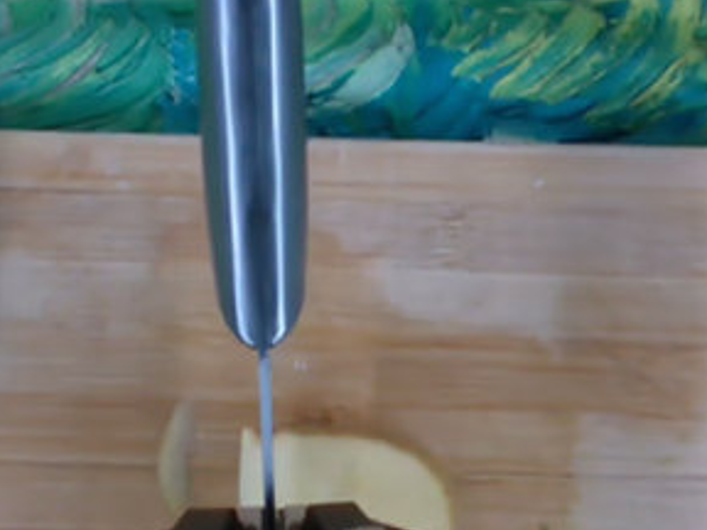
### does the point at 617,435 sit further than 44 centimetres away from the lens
nope

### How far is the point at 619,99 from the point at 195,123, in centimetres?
about 11.4 centimetres

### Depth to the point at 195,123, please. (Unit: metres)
about 0.349 metres

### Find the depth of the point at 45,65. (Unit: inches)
about 13.7 inches

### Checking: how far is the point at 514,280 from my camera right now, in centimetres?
about 33.6 centimetres

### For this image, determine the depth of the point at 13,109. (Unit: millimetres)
about 347 millimetres

